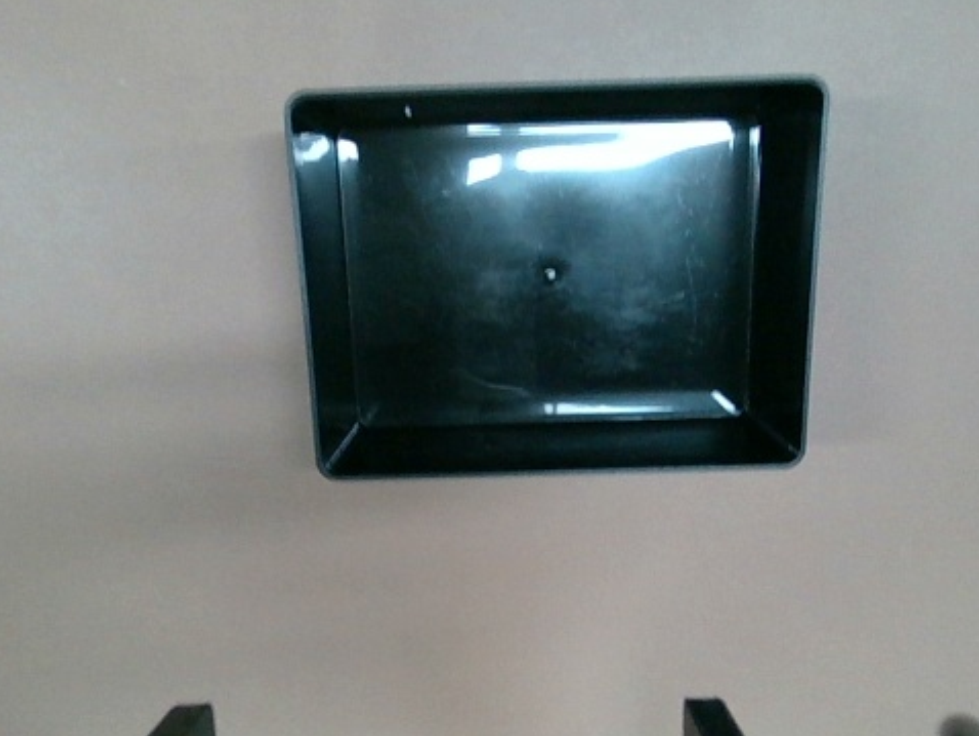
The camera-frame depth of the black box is 54.5 cm.
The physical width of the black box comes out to 33.6 cm.
